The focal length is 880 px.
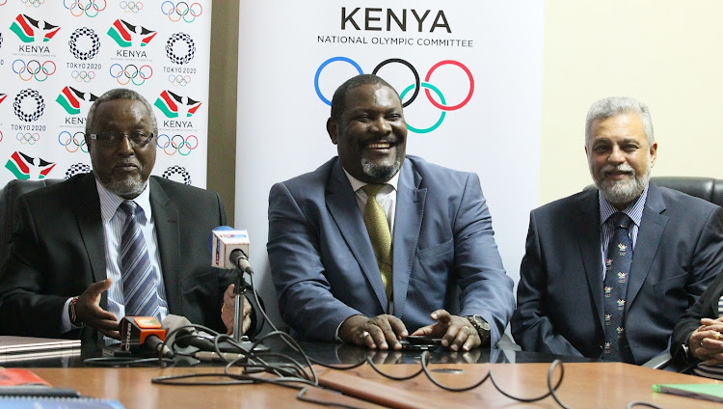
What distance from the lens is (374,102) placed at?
370cm

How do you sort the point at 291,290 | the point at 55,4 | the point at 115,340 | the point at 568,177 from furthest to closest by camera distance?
the point at 568,177
the point at 55,4
the point at 291,290
the point at 115,340

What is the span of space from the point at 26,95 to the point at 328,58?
1.37 meters

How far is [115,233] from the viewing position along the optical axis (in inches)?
134

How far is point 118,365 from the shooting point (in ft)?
6.83

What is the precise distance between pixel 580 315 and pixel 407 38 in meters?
1.47

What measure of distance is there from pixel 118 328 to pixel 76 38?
1.80m

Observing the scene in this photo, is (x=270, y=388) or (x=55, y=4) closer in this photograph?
(x=270, y=388)

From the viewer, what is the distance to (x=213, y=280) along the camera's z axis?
11.5 feet

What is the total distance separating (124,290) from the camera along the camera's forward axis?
335cm

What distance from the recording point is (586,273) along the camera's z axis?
3633mm

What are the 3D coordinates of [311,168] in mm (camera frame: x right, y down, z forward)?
(-226, -165, 3996)

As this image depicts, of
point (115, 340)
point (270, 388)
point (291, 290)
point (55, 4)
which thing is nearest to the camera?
point (270, 388)

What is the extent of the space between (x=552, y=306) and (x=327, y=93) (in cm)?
137

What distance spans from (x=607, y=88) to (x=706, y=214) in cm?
126

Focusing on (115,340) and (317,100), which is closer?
(115,340)

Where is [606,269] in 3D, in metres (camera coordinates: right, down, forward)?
(1.02, 0.27, 3.64)

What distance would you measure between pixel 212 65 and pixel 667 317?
2.50 m

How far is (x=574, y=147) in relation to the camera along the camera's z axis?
4.70m

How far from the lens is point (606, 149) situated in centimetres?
385

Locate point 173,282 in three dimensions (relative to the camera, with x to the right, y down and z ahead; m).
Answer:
(-0.73, 0.30, 3.40)

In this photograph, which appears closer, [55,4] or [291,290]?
[291,290]

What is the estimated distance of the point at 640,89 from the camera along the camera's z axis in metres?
4.74
